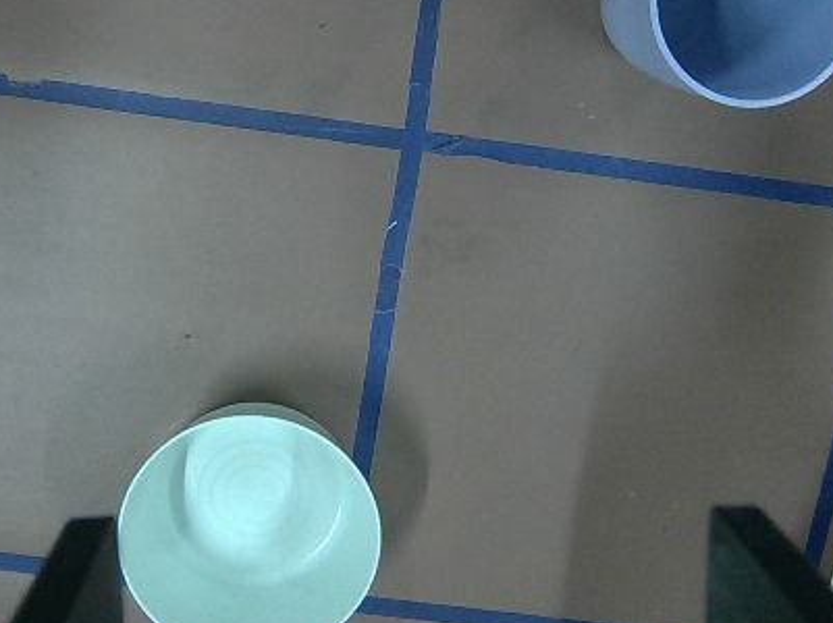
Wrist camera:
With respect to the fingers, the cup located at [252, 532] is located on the left.
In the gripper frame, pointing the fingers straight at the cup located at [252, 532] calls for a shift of 5.6 cm left and 14.2 cm down.
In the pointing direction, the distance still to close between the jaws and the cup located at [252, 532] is 29.6 cm.
